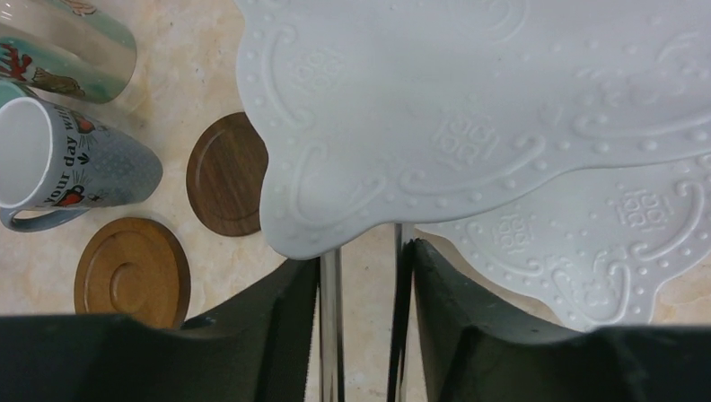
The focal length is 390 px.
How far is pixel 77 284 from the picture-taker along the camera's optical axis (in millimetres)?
318

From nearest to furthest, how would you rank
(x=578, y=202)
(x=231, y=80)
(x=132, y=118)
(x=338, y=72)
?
(x=338, y=72), (x=578, y=202), (x=231, y=80), (x=132, y=118)

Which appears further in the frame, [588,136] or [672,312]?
[672,312]

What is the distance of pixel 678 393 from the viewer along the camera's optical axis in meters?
0.031

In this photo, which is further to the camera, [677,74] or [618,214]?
[618,214]

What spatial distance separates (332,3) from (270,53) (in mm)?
22

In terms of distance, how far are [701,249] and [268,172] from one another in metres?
0.186

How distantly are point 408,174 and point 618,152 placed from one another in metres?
0.046

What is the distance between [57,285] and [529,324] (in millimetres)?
402

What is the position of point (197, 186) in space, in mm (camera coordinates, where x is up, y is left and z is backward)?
(11, 117, -290)

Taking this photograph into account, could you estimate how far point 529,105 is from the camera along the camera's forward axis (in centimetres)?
8.9

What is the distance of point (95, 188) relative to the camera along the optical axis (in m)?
0.259

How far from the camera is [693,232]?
169 mm

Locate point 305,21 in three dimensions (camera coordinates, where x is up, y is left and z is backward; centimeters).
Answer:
(5.1, 1.4, -10.9)

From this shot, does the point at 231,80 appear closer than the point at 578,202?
No

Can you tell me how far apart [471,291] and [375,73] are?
0.061 m

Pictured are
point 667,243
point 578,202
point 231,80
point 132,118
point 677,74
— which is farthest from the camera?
point 132,118

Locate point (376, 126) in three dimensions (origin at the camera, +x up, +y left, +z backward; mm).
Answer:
(19, -6, -101)

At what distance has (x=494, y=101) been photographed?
0.303 feet

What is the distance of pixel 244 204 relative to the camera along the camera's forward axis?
274 millimetres

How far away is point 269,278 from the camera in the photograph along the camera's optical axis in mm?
105

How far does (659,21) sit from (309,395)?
0.250 meters

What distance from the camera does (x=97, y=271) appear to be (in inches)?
12.37
